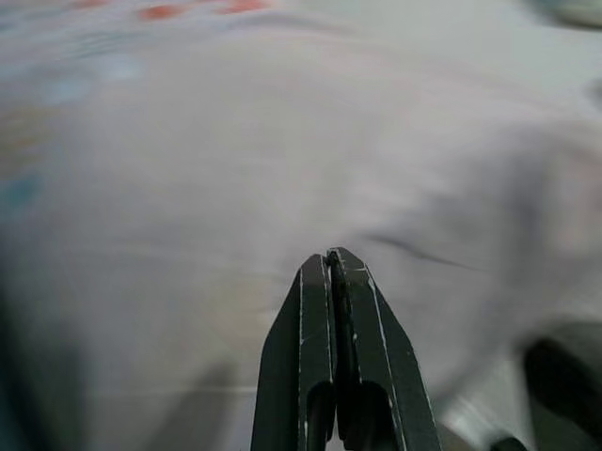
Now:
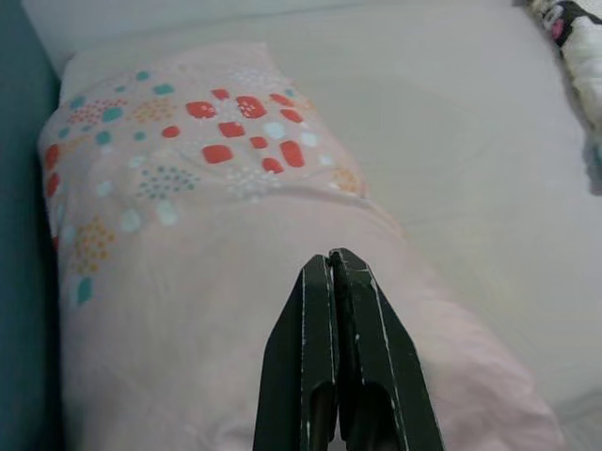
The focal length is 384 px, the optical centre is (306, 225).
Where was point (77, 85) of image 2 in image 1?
out of view
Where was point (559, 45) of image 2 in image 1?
out of view
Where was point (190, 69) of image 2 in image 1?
out of view
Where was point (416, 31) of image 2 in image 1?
out of view
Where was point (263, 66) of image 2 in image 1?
out of view
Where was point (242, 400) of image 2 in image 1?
[338, 225]
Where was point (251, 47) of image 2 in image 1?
out of view
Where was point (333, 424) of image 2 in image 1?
on the gripper
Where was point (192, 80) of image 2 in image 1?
out of view
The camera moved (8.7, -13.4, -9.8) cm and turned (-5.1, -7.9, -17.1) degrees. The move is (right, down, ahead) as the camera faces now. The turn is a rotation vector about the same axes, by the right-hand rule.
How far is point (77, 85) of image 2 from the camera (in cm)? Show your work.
Same point in image 1: out of view, so can't triangulate
Estimated depth ≈ 65.8 cm
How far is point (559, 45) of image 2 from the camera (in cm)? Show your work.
Same point in image 1: out of view, so can't triangulate
Estimated depth ≈ 81.5 cm
